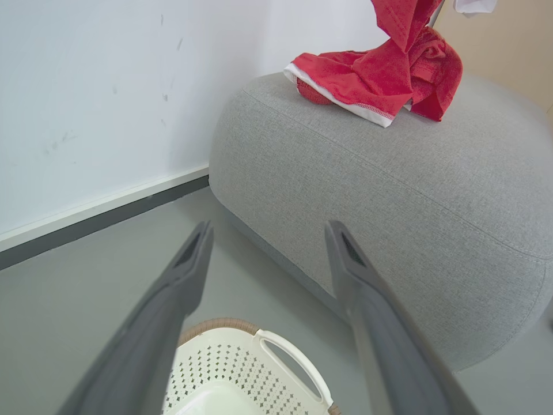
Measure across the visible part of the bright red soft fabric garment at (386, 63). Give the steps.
Real size ≈ 23.3 cm
Edges: (291, 63), (461, 63)
Apparent size = 461 - 291 = 170 px
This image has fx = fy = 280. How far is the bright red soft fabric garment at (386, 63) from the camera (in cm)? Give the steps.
Depth = focal length * real size / apparent size = 280 * 23.3 / 170 = 38.4 cm
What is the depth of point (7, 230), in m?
0.430
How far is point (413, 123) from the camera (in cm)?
41.4
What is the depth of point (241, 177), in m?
0.476
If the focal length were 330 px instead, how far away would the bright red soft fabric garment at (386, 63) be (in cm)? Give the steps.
Depth = focal length * real size / apparent size = 330 * 23.3 / 170 = 45.2 cm
